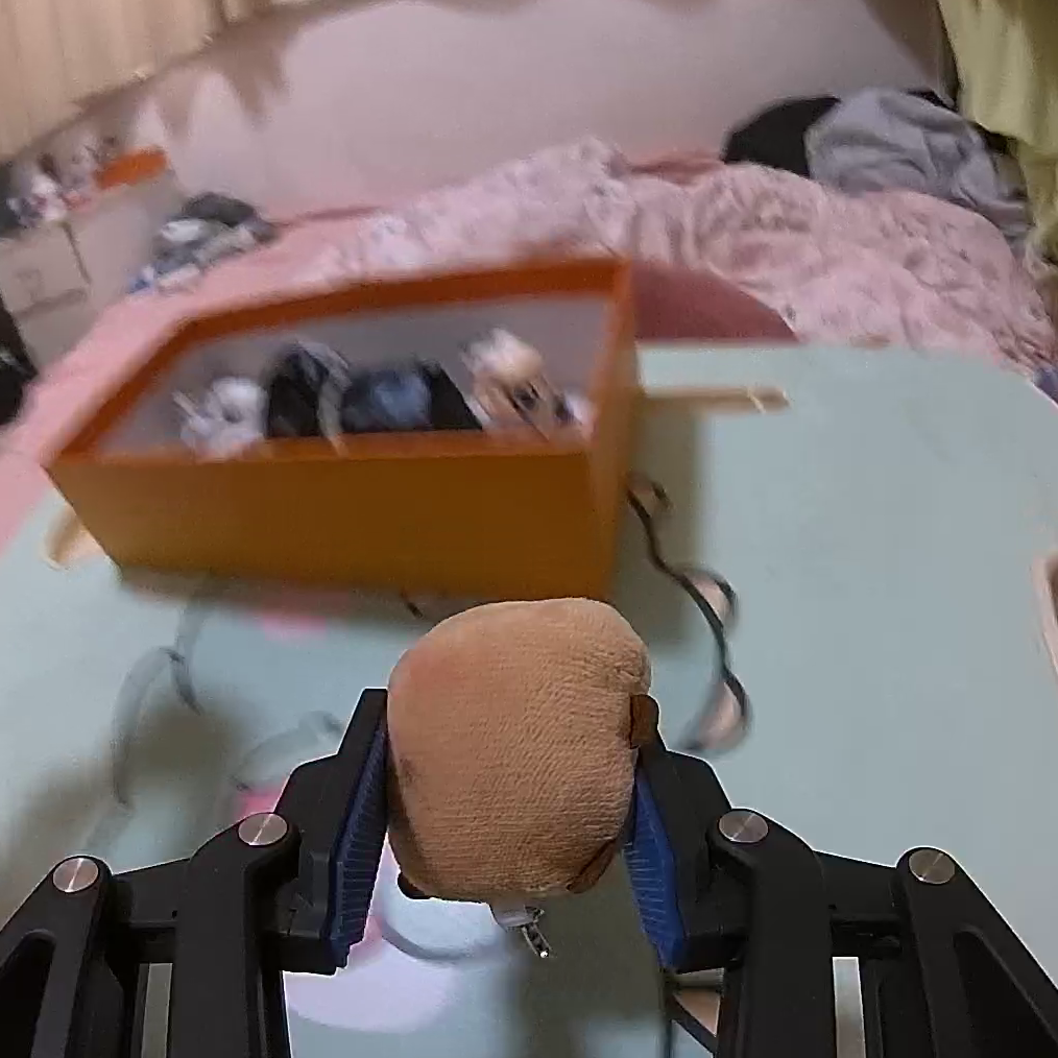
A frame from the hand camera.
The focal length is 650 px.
**Give me the direct distance from the mint-green table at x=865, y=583 to the orange box at x=375, y=510. Reply in plain English.**
Approximately 164 mm.

**Edge to edge, how wide is the tan plush toy? Reply in plain English.**
Something like 39 mm.

